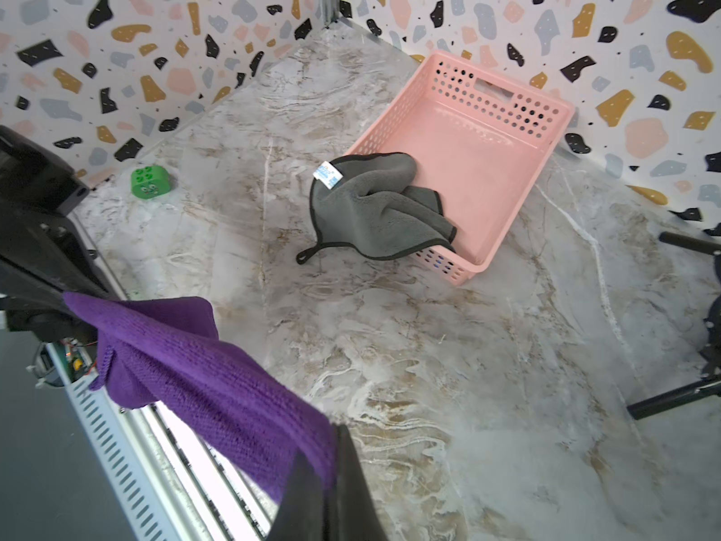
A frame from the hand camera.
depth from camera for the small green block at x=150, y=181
19.4 inches.
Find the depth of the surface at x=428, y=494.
14.9 inches.
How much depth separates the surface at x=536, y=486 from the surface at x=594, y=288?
4.1 inches.
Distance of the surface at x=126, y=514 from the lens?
13.5 inches.
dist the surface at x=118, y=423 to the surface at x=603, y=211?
31.4 inches.
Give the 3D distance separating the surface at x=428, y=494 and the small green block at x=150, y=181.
24.0 inches.
